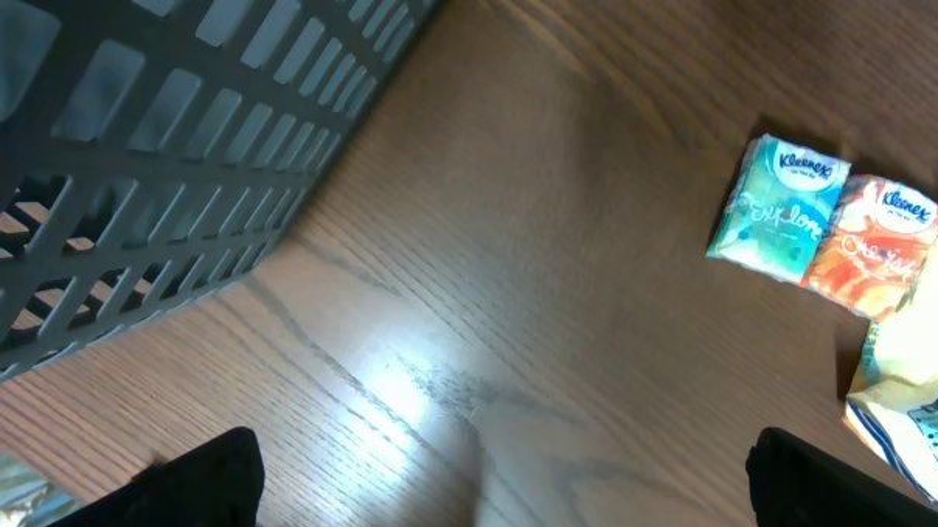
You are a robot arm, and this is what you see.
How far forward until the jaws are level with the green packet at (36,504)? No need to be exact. 18 cm
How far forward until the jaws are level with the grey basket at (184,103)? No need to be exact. 9 cm
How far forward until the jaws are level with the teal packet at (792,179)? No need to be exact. 21 cm
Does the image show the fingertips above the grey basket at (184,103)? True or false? False
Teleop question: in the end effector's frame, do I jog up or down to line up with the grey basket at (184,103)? Up
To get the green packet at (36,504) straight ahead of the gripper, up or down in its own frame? Down
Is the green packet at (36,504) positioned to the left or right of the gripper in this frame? Left
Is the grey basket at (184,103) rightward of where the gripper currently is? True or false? False
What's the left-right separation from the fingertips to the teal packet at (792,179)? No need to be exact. 16 cm to the right
